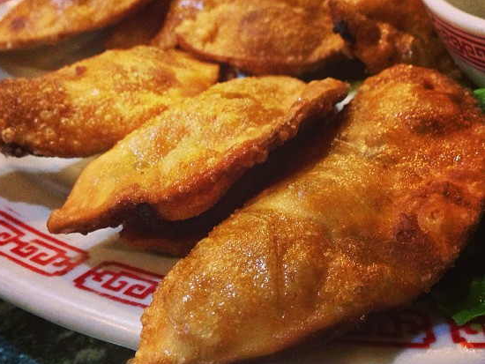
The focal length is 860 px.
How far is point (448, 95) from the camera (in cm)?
24.2
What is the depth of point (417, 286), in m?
0.205
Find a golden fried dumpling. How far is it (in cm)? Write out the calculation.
Pixel: (193, 151)
Edges: (48, 225), (341, 82)
Size in pixels = sqrt((341 - 48)**2 + (225 - 82)**2) = 326 px
Real size ~ 9.0 cm
Distance from the camera = focal length * real size / size in pixels = 860 * 9.0 / 326 = 23.7 cm
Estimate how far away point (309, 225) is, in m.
0.210
